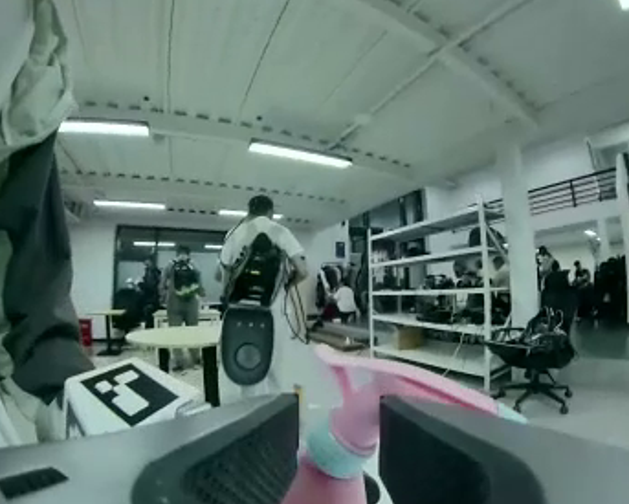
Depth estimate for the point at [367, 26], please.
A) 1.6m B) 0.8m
A
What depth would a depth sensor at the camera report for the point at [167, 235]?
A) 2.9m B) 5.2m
B
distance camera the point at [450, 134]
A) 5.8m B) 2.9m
B
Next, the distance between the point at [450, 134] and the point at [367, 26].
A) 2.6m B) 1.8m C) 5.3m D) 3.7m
B
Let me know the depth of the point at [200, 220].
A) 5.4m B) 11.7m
A
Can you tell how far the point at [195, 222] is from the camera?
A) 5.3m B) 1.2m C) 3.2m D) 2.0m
A
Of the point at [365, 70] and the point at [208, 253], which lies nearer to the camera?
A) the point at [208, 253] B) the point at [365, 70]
B
